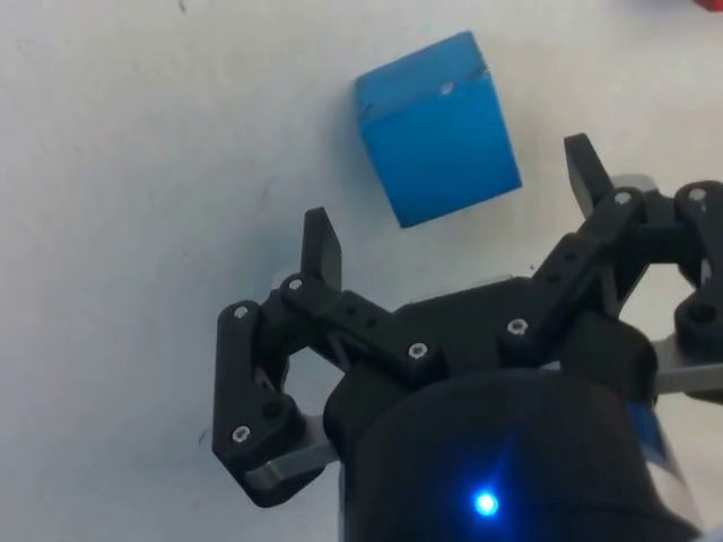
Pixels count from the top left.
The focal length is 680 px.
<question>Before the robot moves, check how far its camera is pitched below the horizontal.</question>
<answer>Roughly 54°</answer>
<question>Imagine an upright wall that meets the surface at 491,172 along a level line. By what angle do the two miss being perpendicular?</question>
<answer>Roughly 4°</answer>
